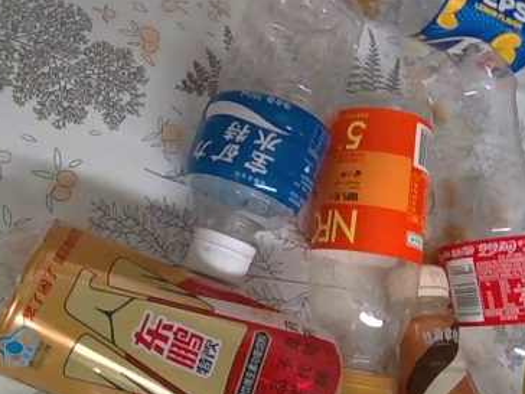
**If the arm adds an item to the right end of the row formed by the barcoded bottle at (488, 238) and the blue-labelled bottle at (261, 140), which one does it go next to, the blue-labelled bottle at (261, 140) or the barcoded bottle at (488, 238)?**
The barcoded bottle.

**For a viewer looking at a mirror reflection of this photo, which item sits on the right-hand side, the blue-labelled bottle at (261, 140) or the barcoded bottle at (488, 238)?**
The blue-labelled bottle.

